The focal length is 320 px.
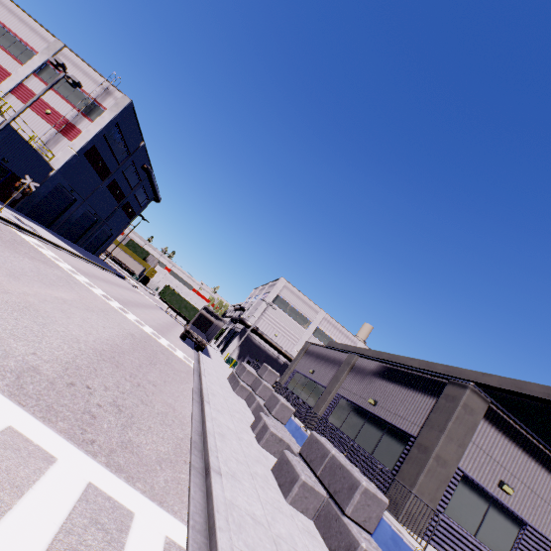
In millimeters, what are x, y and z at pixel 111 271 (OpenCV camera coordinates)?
(-23139, -615, 43534)

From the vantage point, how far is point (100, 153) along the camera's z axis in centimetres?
3238

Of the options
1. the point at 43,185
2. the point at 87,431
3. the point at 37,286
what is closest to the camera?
the point at 87,431

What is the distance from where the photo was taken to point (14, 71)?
2838 centimetres

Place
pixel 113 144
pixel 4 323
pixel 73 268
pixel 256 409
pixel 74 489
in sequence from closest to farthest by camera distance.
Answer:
pixel 74 489
pixel 4 323
pixel 256 409
pixel 73 268
pixel 113 144

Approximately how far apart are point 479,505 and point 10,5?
49913 millimetres

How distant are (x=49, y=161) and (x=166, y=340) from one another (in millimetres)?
20120

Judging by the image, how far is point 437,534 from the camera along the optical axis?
10.6 metres

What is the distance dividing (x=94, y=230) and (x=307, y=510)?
44.7 meters

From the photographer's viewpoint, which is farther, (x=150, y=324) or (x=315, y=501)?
(x=150, y=324)

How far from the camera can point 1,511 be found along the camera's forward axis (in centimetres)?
325

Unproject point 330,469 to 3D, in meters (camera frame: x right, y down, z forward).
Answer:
(1.71, 6.12, 10.16)

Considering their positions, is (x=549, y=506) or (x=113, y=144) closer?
(x=549, y=506)

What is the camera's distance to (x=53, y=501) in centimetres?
383

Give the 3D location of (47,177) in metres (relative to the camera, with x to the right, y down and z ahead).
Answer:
(-20.85, -8.88, 27.86)

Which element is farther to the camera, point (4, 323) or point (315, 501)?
point (315, 501)

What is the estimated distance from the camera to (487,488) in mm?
11216

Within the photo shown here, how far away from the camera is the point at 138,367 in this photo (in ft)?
38.5

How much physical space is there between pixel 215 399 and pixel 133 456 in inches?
364

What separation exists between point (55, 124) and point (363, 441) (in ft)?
117

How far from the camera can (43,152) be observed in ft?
92.6

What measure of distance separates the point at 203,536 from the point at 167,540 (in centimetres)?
81

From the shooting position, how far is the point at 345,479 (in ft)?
30.7
